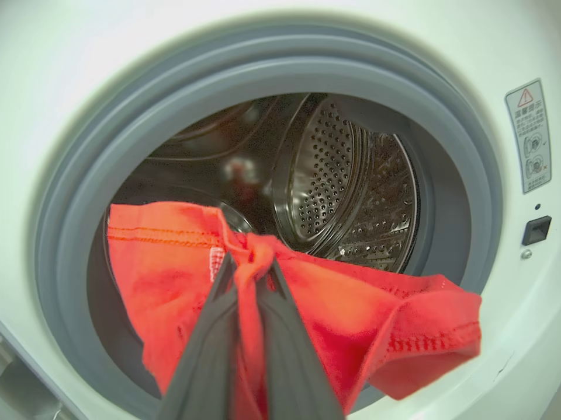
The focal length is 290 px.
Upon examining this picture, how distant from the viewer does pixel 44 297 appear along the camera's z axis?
150mm

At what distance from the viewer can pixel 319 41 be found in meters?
0.130

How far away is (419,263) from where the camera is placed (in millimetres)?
278

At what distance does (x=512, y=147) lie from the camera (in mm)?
187

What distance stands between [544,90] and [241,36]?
18.3 centimetres

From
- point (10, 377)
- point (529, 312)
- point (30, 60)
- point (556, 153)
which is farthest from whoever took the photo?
point (529, 312)

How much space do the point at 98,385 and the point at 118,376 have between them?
15mm

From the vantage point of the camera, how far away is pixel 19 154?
0.120 metres

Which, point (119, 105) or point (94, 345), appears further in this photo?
point (94, 345)

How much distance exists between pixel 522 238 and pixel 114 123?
28.6 centimetres

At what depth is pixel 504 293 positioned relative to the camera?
251 mm

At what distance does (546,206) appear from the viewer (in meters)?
0.218

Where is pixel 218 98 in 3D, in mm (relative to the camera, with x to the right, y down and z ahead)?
(-29, -53, 133)

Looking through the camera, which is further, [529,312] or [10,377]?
[529,312]

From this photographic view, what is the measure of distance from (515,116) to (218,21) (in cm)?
18.0

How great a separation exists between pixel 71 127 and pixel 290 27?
0.111m

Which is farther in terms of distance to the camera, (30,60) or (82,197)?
(82,197)

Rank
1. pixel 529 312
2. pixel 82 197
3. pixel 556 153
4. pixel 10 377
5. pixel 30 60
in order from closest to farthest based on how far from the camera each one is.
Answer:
pixel 30 60, pixel 82 197, pixel 10 377, pixel 556 153, pixel 529 312

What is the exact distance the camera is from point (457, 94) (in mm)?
160

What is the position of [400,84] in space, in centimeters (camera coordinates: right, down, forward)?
(6.0, -6.4, 14.7)

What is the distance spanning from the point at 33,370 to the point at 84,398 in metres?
0.043

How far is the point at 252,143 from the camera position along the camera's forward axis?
456 mm

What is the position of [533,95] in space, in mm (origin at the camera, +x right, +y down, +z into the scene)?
(150, -68, 173)
